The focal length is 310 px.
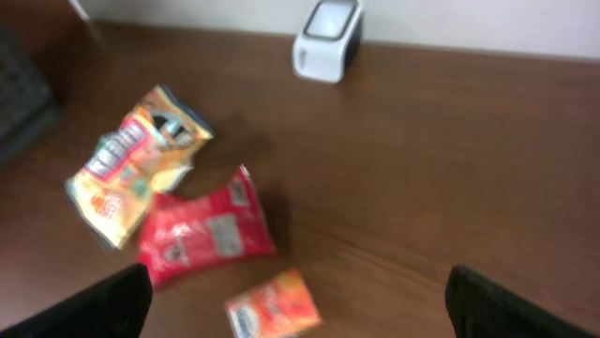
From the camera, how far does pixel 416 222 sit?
33.5 centimetres

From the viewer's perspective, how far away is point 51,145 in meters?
0.533

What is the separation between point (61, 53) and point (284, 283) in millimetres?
879

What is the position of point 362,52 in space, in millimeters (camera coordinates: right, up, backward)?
(120, 213, -560)

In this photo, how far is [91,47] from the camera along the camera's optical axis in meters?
0.774

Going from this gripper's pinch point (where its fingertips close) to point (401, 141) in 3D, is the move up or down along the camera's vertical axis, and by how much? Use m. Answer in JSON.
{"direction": "up", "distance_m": 0.071}

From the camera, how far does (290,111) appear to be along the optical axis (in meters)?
0.487

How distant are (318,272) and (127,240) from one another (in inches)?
9.64

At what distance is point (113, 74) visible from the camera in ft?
2.173

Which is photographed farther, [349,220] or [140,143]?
[140,143]

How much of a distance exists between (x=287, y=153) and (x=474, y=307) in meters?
0.361

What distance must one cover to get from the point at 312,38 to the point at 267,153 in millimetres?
208

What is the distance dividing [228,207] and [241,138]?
16.3 cm

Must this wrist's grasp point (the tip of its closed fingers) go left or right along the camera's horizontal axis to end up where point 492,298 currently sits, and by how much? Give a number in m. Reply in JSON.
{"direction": "right", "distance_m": 0.048}

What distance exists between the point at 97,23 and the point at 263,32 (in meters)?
0.557

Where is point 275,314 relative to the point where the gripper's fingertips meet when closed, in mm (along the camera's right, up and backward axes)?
(-20, -99, -180)

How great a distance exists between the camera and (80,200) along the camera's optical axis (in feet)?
1.190

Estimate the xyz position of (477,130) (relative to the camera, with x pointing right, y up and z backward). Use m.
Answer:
(0.240, 0.049, -0.403)

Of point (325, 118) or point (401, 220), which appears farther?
point (325, 118)

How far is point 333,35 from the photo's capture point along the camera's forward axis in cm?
48.1

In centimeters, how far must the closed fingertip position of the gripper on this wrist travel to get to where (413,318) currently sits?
23.4

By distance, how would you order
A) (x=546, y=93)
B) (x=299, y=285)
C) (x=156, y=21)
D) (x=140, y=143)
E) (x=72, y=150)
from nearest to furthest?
(x=299, y=285) → (x=140, y=143) → (x=546, y=93) → (x=72, y=150) → (x=156, y=21)

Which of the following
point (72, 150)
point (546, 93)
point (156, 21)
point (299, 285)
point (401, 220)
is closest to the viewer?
point (299, 285)

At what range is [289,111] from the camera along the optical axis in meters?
0.488

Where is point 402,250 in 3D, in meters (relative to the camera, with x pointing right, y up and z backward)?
(0.110, -0.086, -0.318)

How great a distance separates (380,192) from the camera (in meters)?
0.366

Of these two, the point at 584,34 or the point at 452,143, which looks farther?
the point at 584,34
